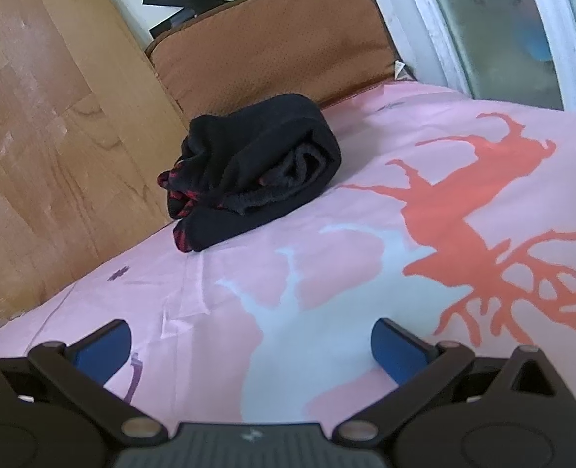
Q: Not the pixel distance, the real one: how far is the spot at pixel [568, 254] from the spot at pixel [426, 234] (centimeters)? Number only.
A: 8.0
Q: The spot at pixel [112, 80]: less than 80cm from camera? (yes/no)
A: Yes.
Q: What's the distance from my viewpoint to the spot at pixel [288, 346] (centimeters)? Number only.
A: 15.8
